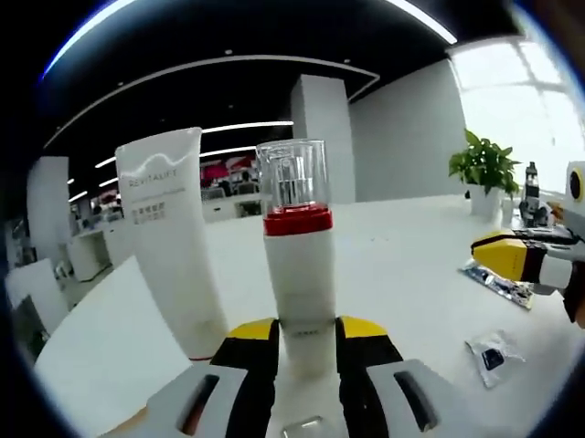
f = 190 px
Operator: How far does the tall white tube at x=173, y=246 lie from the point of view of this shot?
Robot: About 0.093 m.
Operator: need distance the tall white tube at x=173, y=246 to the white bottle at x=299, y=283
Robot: About 0.074 m.
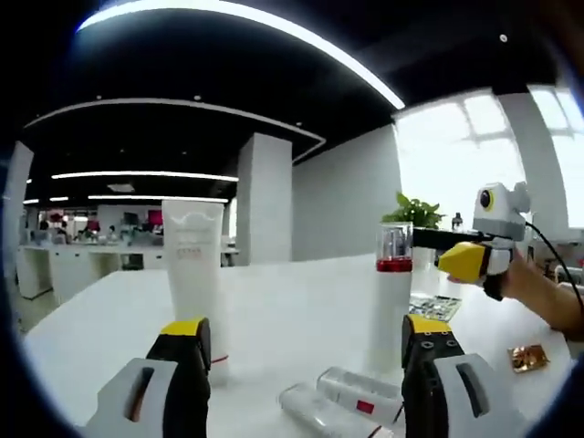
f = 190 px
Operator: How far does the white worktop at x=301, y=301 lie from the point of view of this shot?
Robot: About 0.443 m.
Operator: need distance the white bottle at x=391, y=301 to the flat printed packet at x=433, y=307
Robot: About 0.251 m.
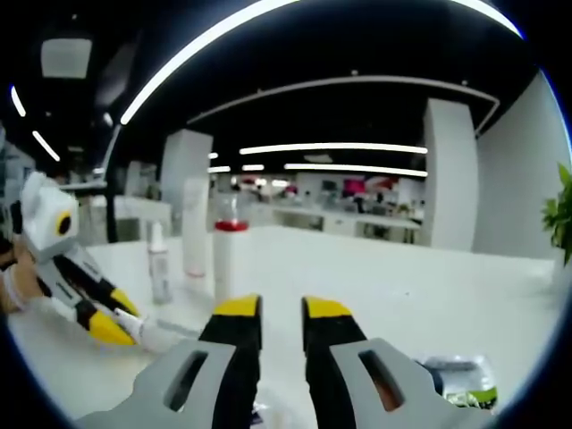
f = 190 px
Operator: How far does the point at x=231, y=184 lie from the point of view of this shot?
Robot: About 4.825 m.
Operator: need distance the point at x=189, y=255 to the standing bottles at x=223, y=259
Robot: About 0.082 m.
